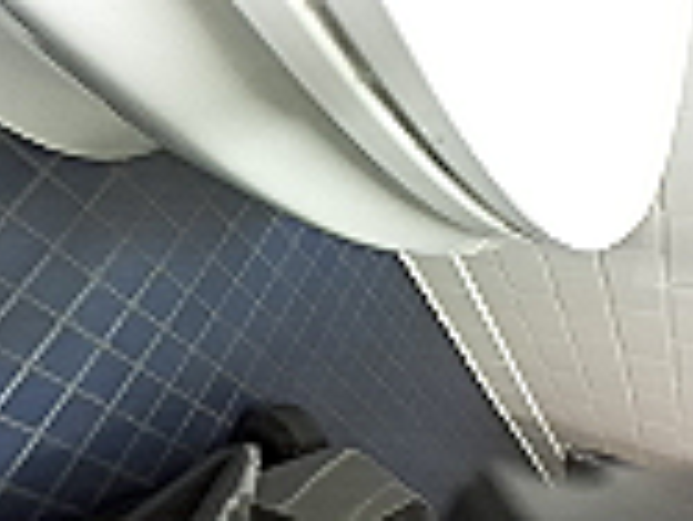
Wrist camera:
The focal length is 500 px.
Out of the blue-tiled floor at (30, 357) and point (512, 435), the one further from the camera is point (512, 435).
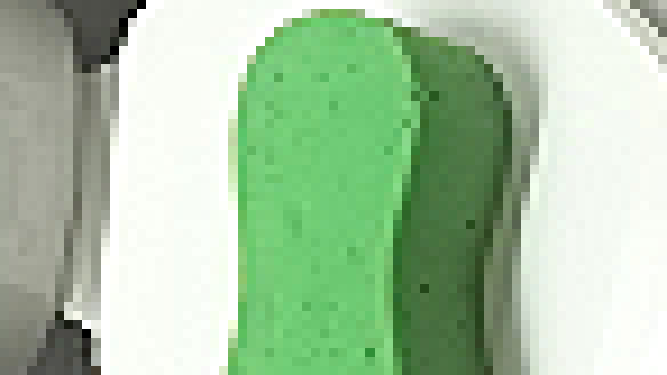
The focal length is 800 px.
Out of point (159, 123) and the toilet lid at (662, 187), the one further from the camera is point (159, 123).
